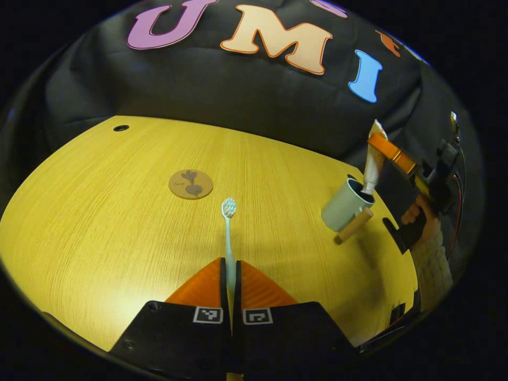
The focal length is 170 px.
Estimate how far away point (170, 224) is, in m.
0.23
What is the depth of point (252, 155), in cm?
45.4
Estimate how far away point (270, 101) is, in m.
0.47
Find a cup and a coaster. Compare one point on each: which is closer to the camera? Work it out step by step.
Cup: at (346, 205), depth: about 25.8 cm
Coaster: at (190, 184), depth: about 30.8 cm
Compare the depths: 25.8 < 30.8
Closer to the camera: cup
